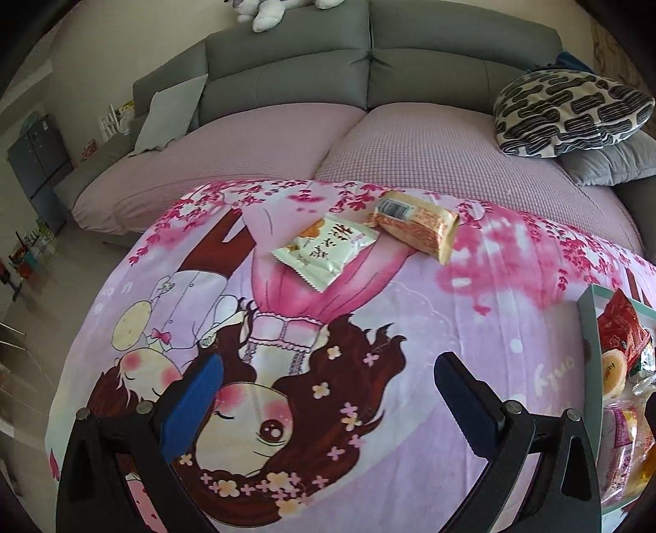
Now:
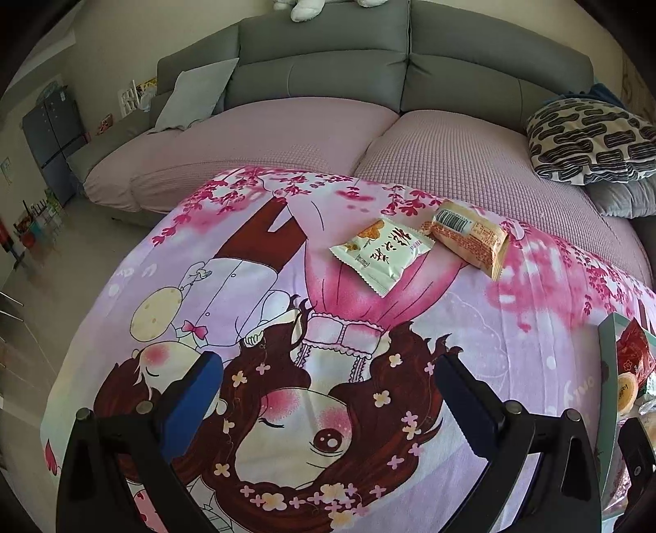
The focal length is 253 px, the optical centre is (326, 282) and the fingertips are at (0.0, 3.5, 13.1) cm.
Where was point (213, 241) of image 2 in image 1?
[177, 256]
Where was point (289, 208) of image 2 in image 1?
[243, 217]
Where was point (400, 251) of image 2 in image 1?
[340, 246]
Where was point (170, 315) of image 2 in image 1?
[142, 326]
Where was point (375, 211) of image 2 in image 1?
[323, 210]
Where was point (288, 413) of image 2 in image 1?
[237, 406]
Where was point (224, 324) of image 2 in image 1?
[184, 329]
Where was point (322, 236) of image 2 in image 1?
[270, 240]
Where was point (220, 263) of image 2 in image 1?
[182, 276]
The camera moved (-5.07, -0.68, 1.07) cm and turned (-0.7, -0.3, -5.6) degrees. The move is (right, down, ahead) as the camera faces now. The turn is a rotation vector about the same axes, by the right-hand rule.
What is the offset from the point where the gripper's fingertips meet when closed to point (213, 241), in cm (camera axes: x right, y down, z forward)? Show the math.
Match in image 1: (177, 256)
Lens distortion: too large to triangulate
Estimated depth ~ 26.0 cm
Right of the camera ~ -12.7 cm
Down from the camera ~ -4.6 cm
Offset = (right, down, depth) - fingertips = (-12.7, -4.6, 26.0) - (0.0, 3.5, 13.1) = (-12.7, -8.1, 12.9) cm
Would closing now pinch that exact spot? no
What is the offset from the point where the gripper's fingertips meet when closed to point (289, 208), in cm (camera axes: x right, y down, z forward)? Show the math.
Match in image 1: (243, 217)
Lens distortion: too large to triangulate
Estimated depth ~ 28.9 cm
Right of the camera ~ -4.5 cm
Down from the camera ~ -8.8 cm
Offset = (right, down, depth) - fingertips = (-4.5, -8.8, 28.9) - (0.0, 3.5, 13.1) = (-4.5, -12.3, 15.8) cm
Would closing now pinch that exact spot? no
